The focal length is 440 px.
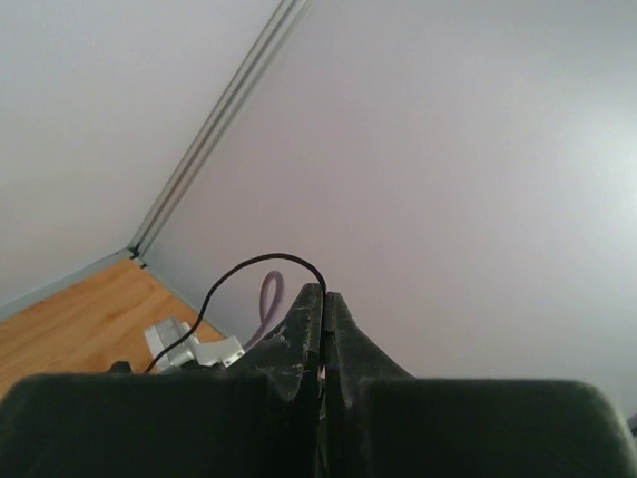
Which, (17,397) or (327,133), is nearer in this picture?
(17,397)

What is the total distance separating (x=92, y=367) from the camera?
26.99 inches

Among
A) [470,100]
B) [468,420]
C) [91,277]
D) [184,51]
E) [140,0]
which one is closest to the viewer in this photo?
[468,420]

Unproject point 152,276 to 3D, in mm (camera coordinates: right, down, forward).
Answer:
(-354, 81, 926)

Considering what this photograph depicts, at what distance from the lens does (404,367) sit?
943 millimetres

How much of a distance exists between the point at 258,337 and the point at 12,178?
0.621m

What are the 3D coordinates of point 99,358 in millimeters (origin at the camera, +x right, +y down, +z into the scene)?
(-356, 194, 705)

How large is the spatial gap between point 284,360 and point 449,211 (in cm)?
78.2

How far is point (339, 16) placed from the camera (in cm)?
76.1

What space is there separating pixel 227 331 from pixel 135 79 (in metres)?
0.624

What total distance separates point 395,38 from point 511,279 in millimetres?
494

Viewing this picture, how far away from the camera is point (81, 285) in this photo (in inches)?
31.10

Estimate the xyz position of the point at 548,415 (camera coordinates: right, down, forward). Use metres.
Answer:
(0.017, 0.013, 0.032)

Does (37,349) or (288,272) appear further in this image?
(288,272)

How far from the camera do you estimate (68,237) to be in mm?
711

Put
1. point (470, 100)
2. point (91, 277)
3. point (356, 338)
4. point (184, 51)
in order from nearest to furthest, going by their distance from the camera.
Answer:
point (356, 338) → point (184, 51) → point (470, 100) → point (91, 277)

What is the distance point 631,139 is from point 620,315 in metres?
0.327

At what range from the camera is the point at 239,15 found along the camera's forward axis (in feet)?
2.217

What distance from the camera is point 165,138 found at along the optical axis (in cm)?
75.9

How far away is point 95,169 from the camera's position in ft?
2.102

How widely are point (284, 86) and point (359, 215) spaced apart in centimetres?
28.4

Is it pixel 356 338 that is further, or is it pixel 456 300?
pixel 456 300

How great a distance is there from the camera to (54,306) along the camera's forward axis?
0.721 meters
